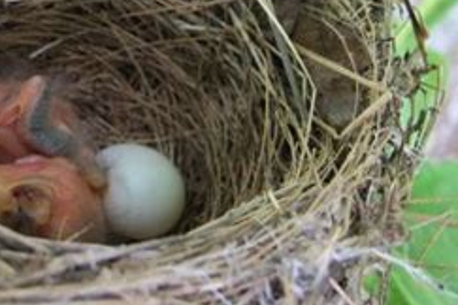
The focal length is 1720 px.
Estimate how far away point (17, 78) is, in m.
0.279
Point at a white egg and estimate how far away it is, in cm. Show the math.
Position in the image: (142, 191)
Edges: (123, 144), (157, 234)
Size in pixels = sqrt((157 - 123)^2 + (234 - 144)^2) = 96 px
Real size: about 1.5 cm
Depth = focal length * real size / size in pixels = 1720 * 1.5 / 96 = 26.9 cm
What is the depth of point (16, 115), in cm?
27.1
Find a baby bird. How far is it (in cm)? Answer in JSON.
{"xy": [29, 159], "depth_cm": 27.1}
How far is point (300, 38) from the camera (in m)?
0.256
